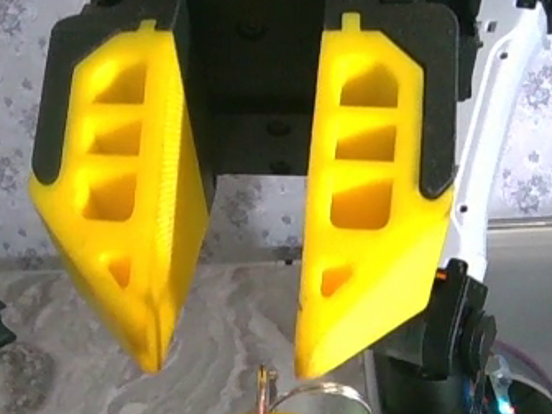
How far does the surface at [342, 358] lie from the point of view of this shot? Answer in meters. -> 0.111 meters
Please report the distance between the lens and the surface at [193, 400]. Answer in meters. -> 0.552 meters
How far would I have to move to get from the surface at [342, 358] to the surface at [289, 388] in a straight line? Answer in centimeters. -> 46.2 centimeters
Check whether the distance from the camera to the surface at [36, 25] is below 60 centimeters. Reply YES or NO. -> NO
